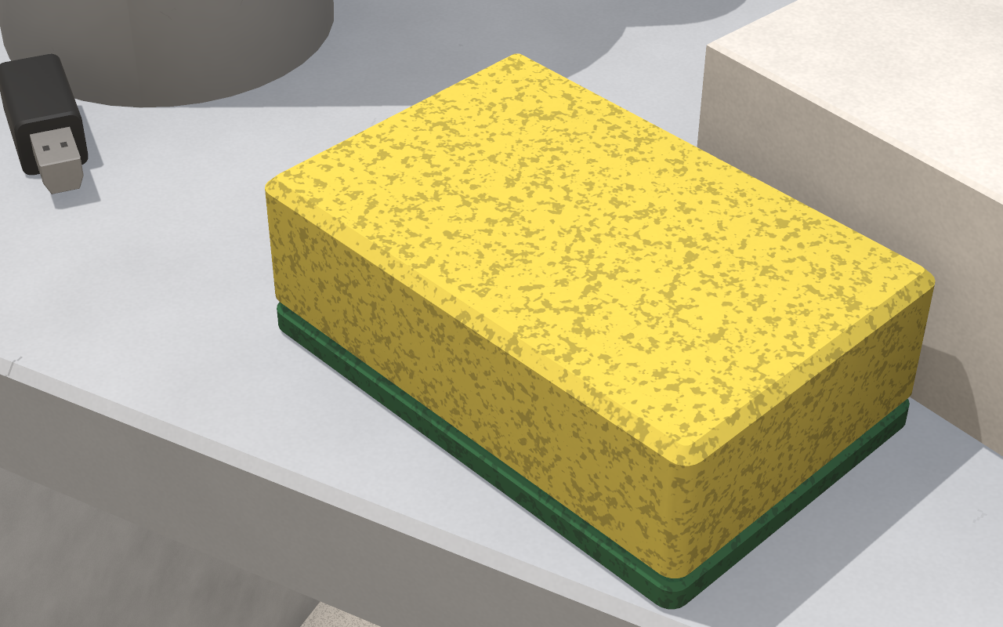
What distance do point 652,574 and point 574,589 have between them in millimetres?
14

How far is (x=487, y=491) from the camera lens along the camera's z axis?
28.6 centimetres

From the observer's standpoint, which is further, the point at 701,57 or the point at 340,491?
the point at 701,57

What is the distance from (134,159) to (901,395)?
165 mm

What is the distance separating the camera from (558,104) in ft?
1.03

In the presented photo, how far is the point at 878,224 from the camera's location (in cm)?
29.1

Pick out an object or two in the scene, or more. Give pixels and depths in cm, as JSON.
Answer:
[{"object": "sponge", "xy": [599, 318], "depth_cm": 26.8}]

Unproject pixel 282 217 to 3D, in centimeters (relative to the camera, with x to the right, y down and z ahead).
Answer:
(-3.7, -1.6, 29.7)

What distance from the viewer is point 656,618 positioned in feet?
0.87

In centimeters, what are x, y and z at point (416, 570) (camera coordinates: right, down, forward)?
(-1.4, 4.2, 28.6)

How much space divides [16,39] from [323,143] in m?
0.07

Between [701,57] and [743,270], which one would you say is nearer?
[743,270]

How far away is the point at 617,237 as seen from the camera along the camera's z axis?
284 millimetres

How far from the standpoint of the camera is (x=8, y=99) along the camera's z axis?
35.4 cm

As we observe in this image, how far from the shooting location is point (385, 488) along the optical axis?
28.7 cm

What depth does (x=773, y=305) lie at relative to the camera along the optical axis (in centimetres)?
27.1

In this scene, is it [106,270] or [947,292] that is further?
[106,270]

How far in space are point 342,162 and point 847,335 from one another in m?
0.09
